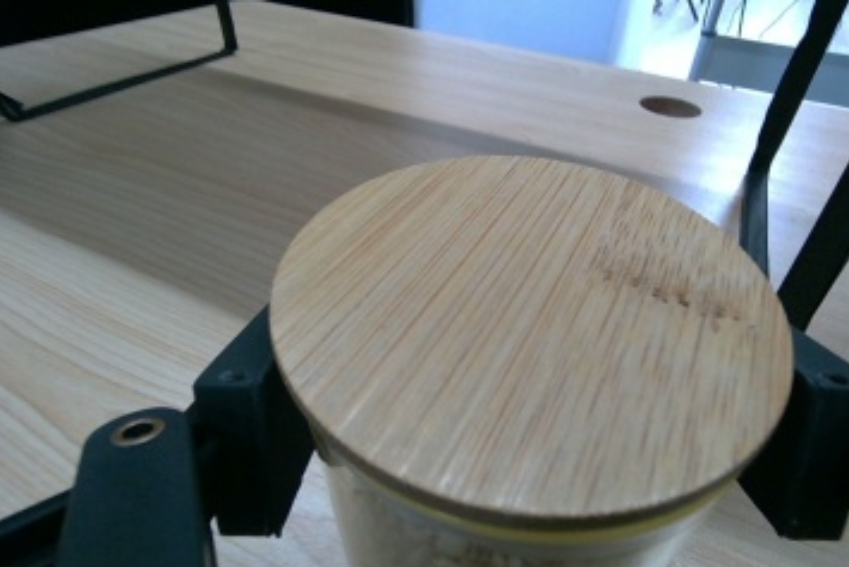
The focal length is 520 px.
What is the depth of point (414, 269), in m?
0.061
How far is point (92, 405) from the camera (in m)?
0.173
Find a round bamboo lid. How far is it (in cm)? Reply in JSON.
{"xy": [529, 333], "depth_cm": 5.4}
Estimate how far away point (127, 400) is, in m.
0.176
